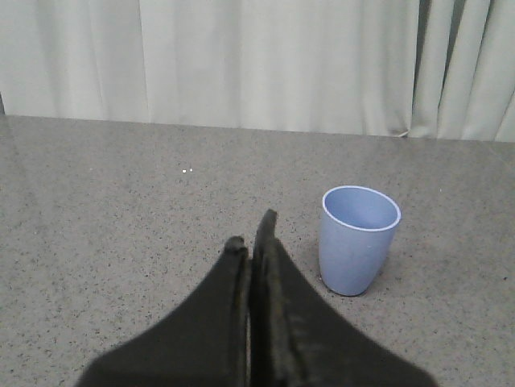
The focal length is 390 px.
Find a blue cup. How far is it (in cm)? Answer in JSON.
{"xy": [360, 221], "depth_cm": 45.3}
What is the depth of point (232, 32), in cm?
71.1
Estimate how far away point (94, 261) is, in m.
0.47
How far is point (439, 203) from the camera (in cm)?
60.7
